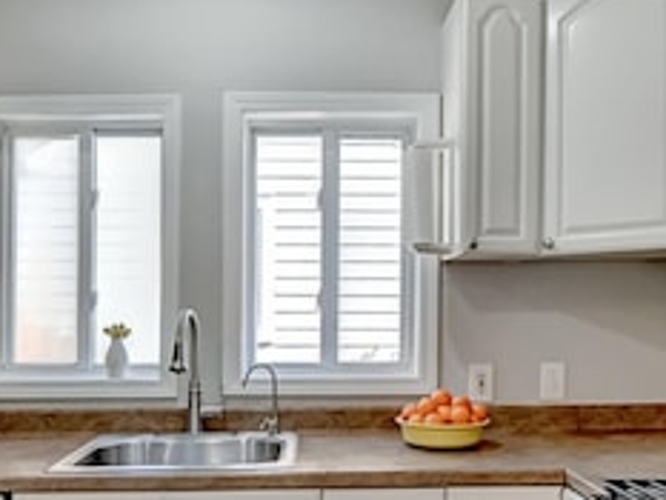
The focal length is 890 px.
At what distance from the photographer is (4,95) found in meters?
2.79

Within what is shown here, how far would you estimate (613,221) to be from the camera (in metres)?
2.33

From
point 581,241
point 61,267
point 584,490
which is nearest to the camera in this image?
point 584,490

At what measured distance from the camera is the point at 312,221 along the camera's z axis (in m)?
2.83

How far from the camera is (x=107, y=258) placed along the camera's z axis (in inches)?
111

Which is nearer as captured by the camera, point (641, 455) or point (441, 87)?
point (641, 455)

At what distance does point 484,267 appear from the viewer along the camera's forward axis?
2.79m

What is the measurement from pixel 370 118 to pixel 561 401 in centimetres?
107

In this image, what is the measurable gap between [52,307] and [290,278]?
755mm

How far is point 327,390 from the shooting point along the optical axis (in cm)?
276

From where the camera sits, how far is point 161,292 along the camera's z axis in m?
2.78

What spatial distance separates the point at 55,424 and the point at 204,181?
875 mm

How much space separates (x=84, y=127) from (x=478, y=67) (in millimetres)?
1237

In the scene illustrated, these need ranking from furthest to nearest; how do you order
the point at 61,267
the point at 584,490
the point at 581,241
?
the point at 61,267
the point at 581,241
the point at 584,490

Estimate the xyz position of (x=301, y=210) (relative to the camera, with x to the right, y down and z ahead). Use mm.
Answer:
(-100, -121, 2831)

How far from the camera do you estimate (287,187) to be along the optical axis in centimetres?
283

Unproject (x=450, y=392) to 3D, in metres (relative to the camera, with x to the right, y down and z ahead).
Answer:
(0.36, 0.44, 2.71)

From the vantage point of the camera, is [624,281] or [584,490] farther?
[624,281]

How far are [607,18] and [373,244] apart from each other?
955 mm

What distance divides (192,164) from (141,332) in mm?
554

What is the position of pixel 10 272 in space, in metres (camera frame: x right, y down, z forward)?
(-1.02, 0.08, 2.80)

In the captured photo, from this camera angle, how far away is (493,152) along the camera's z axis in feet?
8.20
